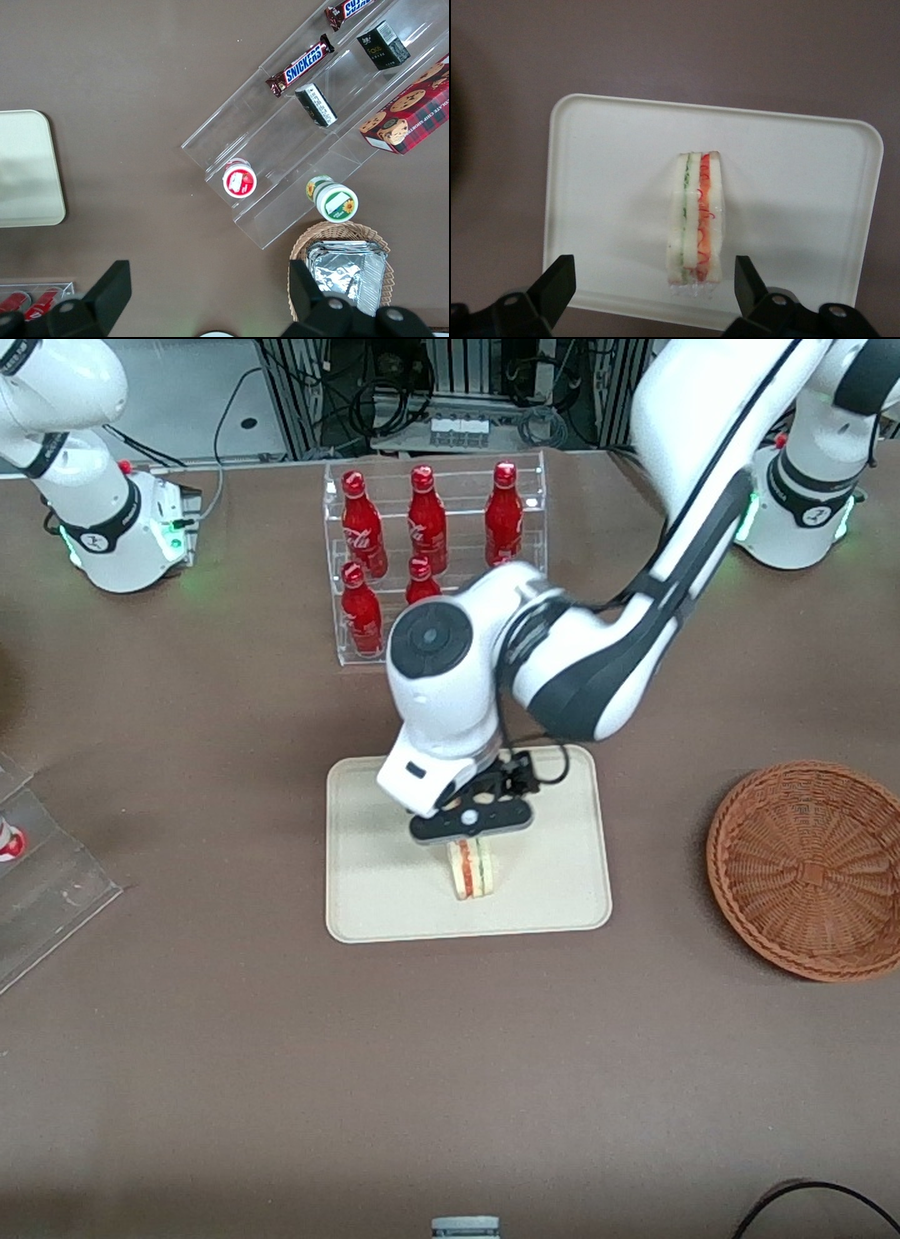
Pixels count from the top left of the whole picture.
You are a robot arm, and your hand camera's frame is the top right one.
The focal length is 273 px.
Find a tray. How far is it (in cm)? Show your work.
Position in the image: (605, 176)
Opposite edges: (545, 202), (867, 233)
Apparent size = sqrt((867 - 545)^2 + (233 - 202)^2) = 323 px
Physical size ≈ 38.3 cm
Depth = focal length * physical size / apparent size = 273 * 38.3 / 323 = 32.4 cm
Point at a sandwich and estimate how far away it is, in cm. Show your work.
Position in the image: (694, 218)
Opposite edges: (692, 285), (701, 152)
Apparent size = sqrt((701 - 692)^2 + (285 - 152)^2) = 133 px
Physical size ≈ 14.0 cm
Depth = focal length * physical size / apparent size = 273 * 14.0 / 133 = 28.7 cm
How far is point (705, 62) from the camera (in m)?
0.308
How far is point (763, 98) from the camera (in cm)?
30.5
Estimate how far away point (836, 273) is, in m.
0.314
